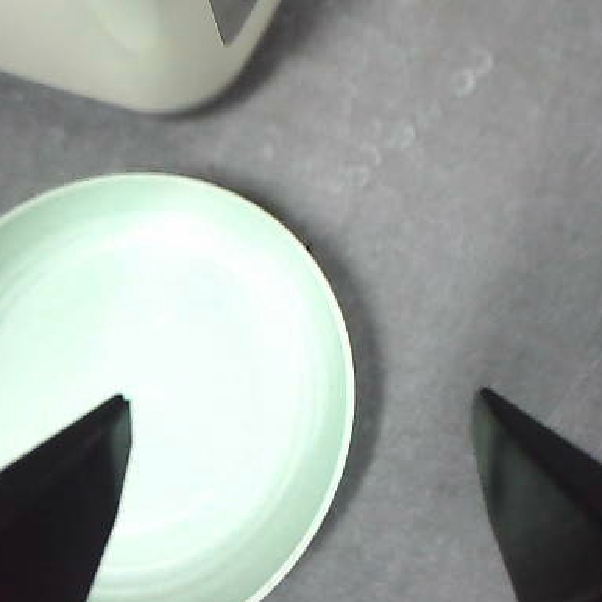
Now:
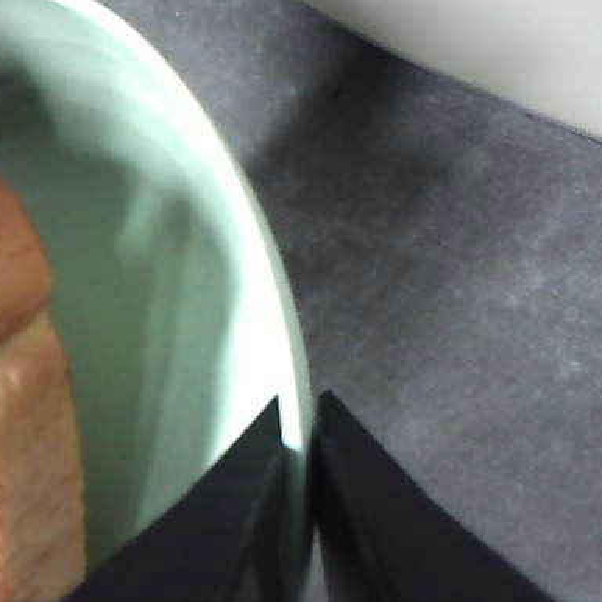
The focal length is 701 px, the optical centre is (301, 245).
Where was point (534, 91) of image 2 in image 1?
[70, 78]
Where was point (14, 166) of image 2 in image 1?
out of view
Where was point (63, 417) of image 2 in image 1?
out of view
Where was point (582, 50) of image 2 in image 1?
[77, 46]
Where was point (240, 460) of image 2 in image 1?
on the gripper
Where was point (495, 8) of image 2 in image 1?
[16, 22]
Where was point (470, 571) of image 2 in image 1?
on the gripper
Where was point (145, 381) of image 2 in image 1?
out of view
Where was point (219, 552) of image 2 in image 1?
on the gripper
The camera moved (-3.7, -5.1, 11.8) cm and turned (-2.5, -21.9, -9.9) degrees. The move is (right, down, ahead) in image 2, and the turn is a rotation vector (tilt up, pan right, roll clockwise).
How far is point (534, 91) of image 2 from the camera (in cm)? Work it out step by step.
Same point in image 1: (70, 78)
Lens distortion: small
Corrected for the turn = (70, 78) rotated by (2.5, 21.9, 9.9) degrees = (377, 39)
Disparity in x = 377 - 534 = -157 px
Pixels from centre = 377 - 301 = 76 px
Depth = (focal length * move right - pixels from centre * move ahead) / disparity = (701 * (-3.7) - 76 * 11.8) / (-157) = (-2593.7 - 896.8) / (-157) = -3490.5 / (-157) = 22.2 cm
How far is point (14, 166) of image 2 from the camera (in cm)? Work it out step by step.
Same point in image 1: out of view, so can't triangulate
Depth by eye ~ 18.0 cm
